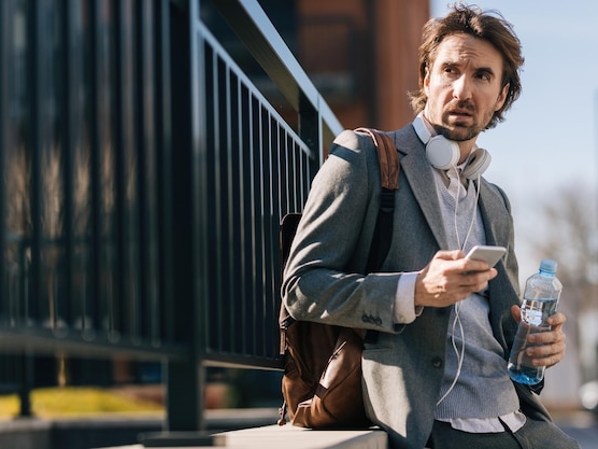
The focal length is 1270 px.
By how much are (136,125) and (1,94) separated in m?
0.65

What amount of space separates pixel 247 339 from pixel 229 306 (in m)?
0.43

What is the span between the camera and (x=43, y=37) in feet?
6.24

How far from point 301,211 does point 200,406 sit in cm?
217

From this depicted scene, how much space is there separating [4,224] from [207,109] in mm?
1499

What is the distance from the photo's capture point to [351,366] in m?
3.24

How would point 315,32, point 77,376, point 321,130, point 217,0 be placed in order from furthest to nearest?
1. point 315,32
2. point 77,376
3. point 321,130
4. point 217,0

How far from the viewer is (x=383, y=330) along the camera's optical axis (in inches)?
123

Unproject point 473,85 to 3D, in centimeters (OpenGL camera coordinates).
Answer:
(50, 40, -362)

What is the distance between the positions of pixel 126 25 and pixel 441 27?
164cm

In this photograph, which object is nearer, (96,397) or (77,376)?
(77,376)

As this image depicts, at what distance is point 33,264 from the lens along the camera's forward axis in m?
1.90

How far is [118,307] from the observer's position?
220 centimetres

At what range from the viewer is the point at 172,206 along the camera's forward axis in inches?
99.2

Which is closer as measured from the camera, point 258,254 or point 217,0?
point 217,0

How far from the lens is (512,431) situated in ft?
11.1

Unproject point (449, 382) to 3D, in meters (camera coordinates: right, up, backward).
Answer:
(0.39, -0.41, -3.30)

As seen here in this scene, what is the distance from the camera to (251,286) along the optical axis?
368 cm

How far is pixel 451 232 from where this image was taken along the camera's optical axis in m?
3.55

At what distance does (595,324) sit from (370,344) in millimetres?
50792

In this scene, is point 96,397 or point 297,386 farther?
point 96,397

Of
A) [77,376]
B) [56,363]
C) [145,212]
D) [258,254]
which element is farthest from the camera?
[56,363]

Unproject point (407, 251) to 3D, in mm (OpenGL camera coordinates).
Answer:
(282, -70, -3315)
